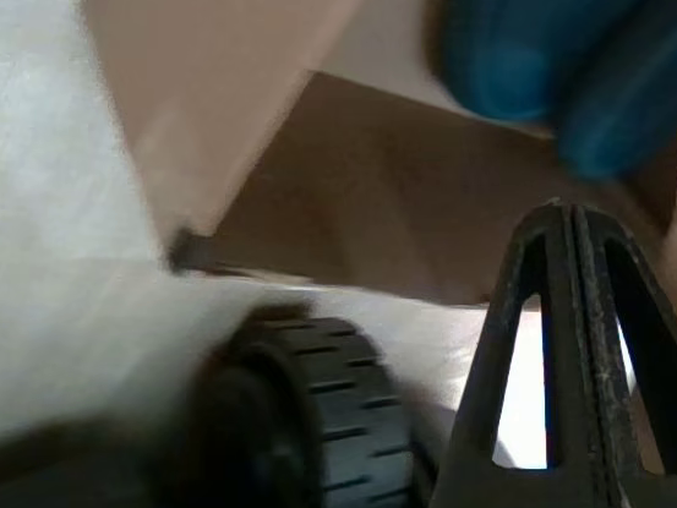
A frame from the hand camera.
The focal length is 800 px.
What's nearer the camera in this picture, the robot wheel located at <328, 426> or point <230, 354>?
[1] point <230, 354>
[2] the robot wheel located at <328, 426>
2
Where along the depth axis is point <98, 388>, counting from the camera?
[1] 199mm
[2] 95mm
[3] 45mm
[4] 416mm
4
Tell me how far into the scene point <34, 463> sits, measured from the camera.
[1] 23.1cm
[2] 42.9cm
2
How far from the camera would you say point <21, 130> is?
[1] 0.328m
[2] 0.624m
1
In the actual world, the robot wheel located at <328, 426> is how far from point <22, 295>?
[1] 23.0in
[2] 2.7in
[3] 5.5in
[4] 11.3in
3
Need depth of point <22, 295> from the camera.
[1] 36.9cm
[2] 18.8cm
1
